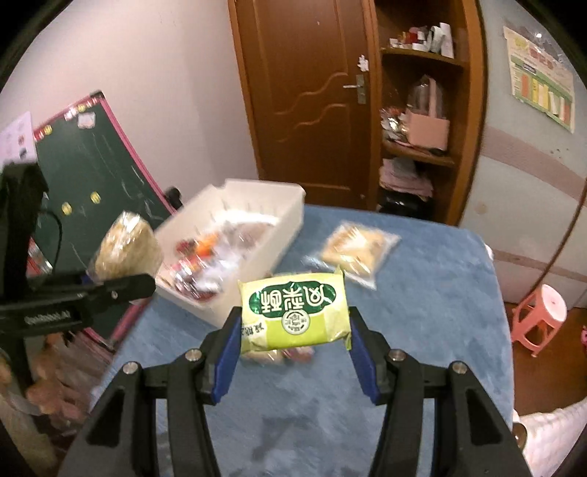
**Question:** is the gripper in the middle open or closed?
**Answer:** closed around a packet

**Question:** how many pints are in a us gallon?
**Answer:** there are 8 pints in a us gallon.

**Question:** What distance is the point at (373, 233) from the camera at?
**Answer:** 415 mm.

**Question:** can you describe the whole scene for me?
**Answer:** it's a room with a blue table that has a white bin of packets and a few loose packets on it. black grippers hold a packet in front of the camera and another one off to the left. behind the table there's a brown wooden door, some open shelves and a red stool.

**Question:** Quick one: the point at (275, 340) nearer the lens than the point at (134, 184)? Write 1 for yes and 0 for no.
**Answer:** 1

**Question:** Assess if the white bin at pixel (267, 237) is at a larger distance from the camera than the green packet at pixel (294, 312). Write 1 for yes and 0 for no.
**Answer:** 1

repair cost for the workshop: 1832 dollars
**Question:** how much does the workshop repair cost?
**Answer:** it costs 1832 dollars.

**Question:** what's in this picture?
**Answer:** a black gripper is holding a packet above a blue table, with a white bin full of other packets nearby.

